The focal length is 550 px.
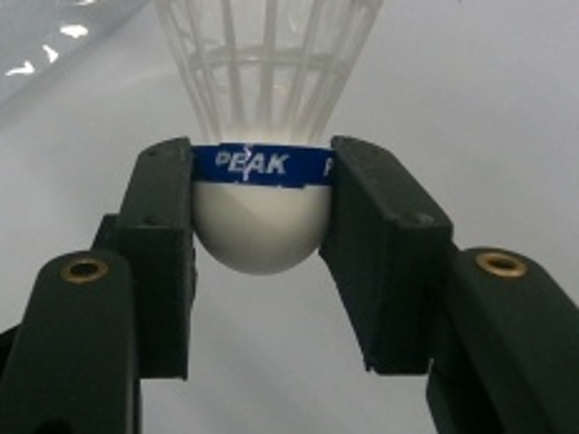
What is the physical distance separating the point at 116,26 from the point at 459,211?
17.9 centimetres

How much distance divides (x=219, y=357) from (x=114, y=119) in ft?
0.374

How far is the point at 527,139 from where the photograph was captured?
23.3 cm

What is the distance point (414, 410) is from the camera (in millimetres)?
188

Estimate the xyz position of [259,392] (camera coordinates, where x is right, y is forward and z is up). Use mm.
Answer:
(-11, 189, -60)

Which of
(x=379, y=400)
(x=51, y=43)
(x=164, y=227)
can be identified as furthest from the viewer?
(x=51, y=43)

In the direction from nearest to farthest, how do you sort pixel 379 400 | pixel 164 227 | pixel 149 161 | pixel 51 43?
pixel 164 227
pixel 149 161
pixel 379 400
pixel 51 43

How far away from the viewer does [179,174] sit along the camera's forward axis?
0.302 feet

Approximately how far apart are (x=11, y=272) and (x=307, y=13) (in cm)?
16.7

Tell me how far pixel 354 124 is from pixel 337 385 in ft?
0.349

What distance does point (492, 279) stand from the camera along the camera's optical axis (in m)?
0.074

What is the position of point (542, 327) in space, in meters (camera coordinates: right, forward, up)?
(0.029, 0.066, -0.012)

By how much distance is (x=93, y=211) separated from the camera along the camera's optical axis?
0.704 ft

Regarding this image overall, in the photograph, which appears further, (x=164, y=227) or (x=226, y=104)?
(x=226, y=104)

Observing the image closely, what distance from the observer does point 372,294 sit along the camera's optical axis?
8.6 cm

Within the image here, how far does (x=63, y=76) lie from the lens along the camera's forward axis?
0.796 ft

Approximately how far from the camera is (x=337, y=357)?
0.194 meters

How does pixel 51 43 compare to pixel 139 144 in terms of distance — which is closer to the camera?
pixel 139 144

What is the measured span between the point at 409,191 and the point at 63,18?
23.3 centimetres

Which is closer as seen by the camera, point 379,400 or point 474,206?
point 379,400

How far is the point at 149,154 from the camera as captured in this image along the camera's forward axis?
0.327ft

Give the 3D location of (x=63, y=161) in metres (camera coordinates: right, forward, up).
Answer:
(-0.097, 0.224, 0.024)
